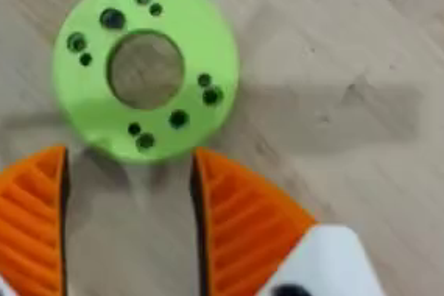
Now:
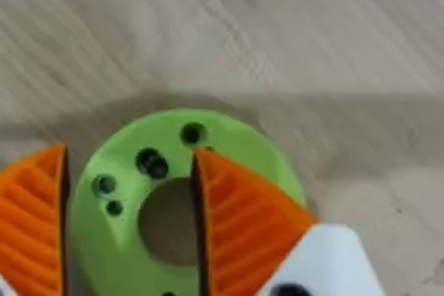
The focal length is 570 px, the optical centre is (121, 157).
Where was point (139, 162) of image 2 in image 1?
[102, 19]
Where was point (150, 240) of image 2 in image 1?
[118, 90]
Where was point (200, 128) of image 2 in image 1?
out of view
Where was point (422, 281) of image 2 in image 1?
[335, 104]
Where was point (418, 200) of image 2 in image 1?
[327, 39]
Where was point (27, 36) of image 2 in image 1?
out of view
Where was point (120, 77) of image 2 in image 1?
out of view
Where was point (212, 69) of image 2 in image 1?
out of view
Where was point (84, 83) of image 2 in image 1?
out of view
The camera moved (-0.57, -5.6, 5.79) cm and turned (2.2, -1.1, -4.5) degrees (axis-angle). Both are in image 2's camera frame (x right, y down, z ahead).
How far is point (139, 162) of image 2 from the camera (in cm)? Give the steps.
Match in image 1: (102, 19)
Lens distortion: small
Corrected for the turn = (102, 19) rotated by (-2.2, 1.1, 4.5) degrees = (123, 41)
Parallax in y = 41 − 162 = -121 px
Pixels from centre = 41 − 157 = -116 px
Depth = (focal length × move down − pixels from centre × move ahead) ÷ parallax = (570 × (-5.6) − (-116) × 5.79) ÷ (-121) = (-3192 − (-671.64)) ÷ (-121) = -2520.36 ÷ (-121) = 20.8 cm
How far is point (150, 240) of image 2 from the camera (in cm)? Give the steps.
Match in image 1: (118, 90)
Lens distortion: small
Corrected for the turn = (118, 90) rotated by (-2.2, 1.1, 4.5) degrees = (133, 112)
Parallax in y = 112 − 240 = -128 px
Pixels from centre = 112 − 157 = -45 px
Depth = (focal length × move down − pixels from centre × move ahead) ÷ parallax = (570 × (-5.6) − (-45) × 5.79) ÷ (-128) = (-3192 − (-260.55)) ÷ (-128) = -2931.45 ÷ (-128) = 22.9 cm
